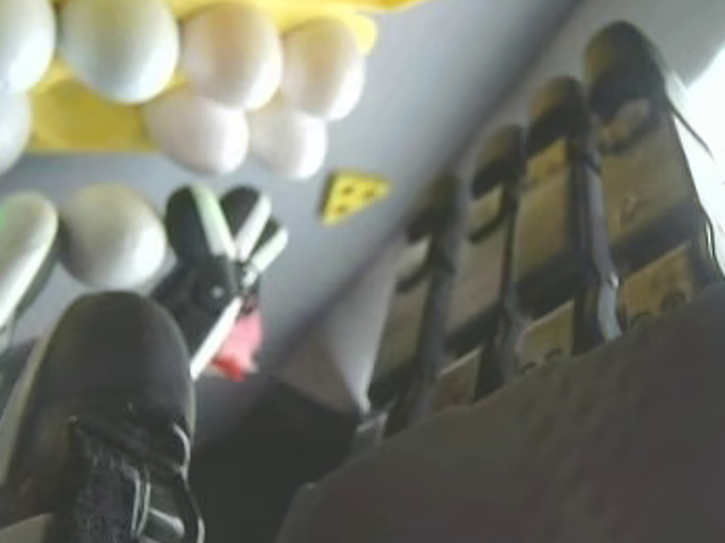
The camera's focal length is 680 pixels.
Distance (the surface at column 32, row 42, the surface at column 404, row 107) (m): 0.228
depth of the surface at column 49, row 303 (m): 0.417
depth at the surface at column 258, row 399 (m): 0.769
